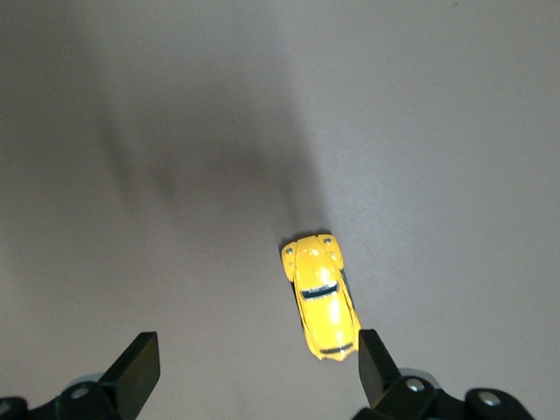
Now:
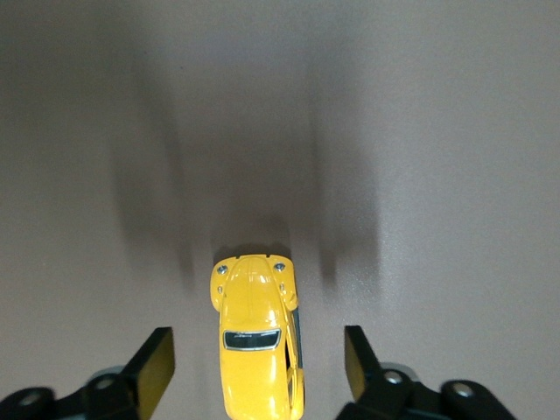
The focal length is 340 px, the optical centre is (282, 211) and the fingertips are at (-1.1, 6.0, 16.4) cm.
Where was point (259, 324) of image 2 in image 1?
[322, 281]
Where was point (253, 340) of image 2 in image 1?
[320, 292]
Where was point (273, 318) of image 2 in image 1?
[331, 275]
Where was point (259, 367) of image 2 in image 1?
[329, 307]
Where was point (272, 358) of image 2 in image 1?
[336, 300]
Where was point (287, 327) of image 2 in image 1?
[341, 280]
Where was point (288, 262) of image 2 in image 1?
[332, 237]
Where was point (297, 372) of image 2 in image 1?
[353, 310]
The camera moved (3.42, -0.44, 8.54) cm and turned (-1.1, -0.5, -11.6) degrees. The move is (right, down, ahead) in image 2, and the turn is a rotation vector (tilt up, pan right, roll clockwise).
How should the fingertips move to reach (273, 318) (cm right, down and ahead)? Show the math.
Same point in image 1: (331, 275)
Lens distortion: small
Corrected for the turn = (331, 275) rotated by (1.1, 0.5, 11.6) degrees = (321, 277)
Shift in x = 321 - 273 = 48 px
Pixels from centre = 321 - 282 = 39 px
Depth = (focal length · move right - pixels from centre · move ahead) / shift = (340 · 3.42 - 39 · 8.54) / 48 = (1162.8 - 333.06) / 48 = 829.74 / 48 = 17.3 cm
Right of the camera = (x - centre x) · depth / focal length = (273 - 282) · 17.3 / 340 = -0.5 cm
Down from the camera = (y - centre y) · depth / focal length = (318 - 211) · 17.3 / 340 = 5.4 cm
From the fingertips = (right, down, depth) - fingertips = (-0.5, 5.4, 17.3) - (-1.1, 6.0, 16.4) = (0.6, -0.6, 0.9) cm
Would the fingertips close on that exact spot? maybe
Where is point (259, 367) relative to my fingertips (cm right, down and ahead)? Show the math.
Same point in image 1: (329, 307)
Lens distortion: small
Corrected for the turn = (329, 307) rotated by (1.1, 0.5, 11.6) degrees = (312, 308)
Shift in y = 308 - 367 = -59 px
Pixels from centre = 308 - 211 = 97 px
Depth = (focal length · move down - pixels from centre · move ahead) / shift = (340 · (-0.44) - 97 · 8.54) / (-59) = (-149.6 - 828.38) / (-59) = -977.98 / (-59) = 16.6 cm
Right of the camera = (x - centre x) · depth / focal length = (259 - 282) · 16.6 / 340 = -1.1 cm
Down from the camera = (y - centre y) · depth / focal length = (367 - 211) · 16.6 / 340 = 7.6 cm
From the fingertips = (right, down, depth) - fingertips = (-1.1, 7.6, 16.6) - (-1.1, 6.0, 16.4) = (0.0, 1.6, 0.2) cm
Would the fingertips close on that exact spot? maybe
